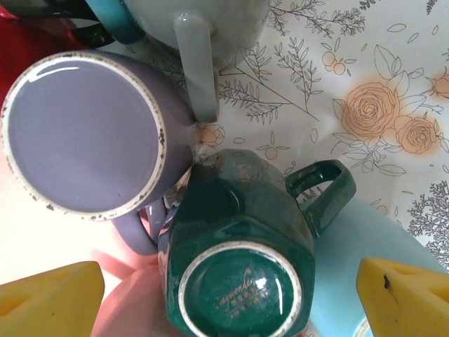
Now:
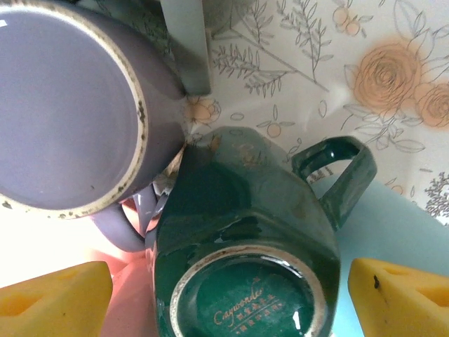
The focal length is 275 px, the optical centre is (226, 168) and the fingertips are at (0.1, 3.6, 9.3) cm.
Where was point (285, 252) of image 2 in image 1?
[271, 248]
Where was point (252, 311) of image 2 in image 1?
[244, 298]
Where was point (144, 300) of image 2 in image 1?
[152, 299]
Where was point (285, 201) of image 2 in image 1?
[273, 210]
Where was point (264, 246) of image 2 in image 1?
[254, 243]
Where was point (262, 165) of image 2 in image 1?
[256, 181]
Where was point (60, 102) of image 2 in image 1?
[98, 128]
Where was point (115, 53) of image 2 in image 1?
[144, 92]
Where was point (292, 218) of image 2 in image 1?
[278, 224]
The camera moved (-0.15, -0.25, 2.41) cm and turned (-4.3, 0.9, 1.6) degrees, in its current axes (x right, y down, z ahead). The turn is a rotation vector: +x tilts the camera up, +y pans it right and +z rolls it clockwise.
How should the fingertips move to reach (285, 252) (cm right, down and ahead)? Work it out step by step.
Match in image 1: (271, 248)
Lens distortion: small
Corrected for the turn = (271, 248) rotated by (4.3, -0.9, -1.6) degrees = (268, 225)
Shift in y = 225 − 252 = -27 px
Pixels from centre = 225 − 168 = 57 px
Depth = (focal length × move down − pixels from centre × move ahead) / shift = (275 × (-0.25) − 57 × 2.41) / (-27) = (-68.75 − 137.37) / (-27) = -206.12 / (-27) = 7.6 cm
Right of the camera = (x − centre x) × depth / focal length = (285 − 226) × 7.6 / 275 = 1.6 cm
Down from the camera = (y − centre y) × depth / focal length = (252 − 168) × 7.6 / 275 = 2.3 cm
Offset = (right, down, depth) − fingertips = (1.6, 2.3, 7.6) − (0.1, 3.6, 9.3) = (1.5, -1.3, -1.7) cm
Between the fingers? maybe
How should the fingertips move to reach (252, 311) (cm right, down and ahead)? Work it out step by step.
Match in image 1: (244, 298)
Lens distortion: small
Corrected for the turn = (244, 298) rotated by (4.3, -0.9, -1.6) degrees = (242, 273)
Shift in y = 273 − 311 = -38 px
Pixels from centre = 273 − 168 = 105 px
Depth = (focal length × move down − pixels from centre × move ahead) / shift = (275 × (-0.25) − 105 × 2.41) / (-38) = (-68.75 − 253.05) / (-38) = -321.8 / (-38) = 8.5 cm
Right of the camera = (x − centre x) × depth / focal length = (252 − 226) × 8.5 / 275 = 0.8 cm
Down from the camera = (y − centre y) × depth / focal length = (311 − 168) × 8.5 / 275 = 4.4 cm
Offset = (right, down, depth) − fingertips = (0.8, 4.4, 8.5) − (0.1, 3.6, 9.3) = (0.7, 0.8, -0.8) cm
Between the fingers? yes
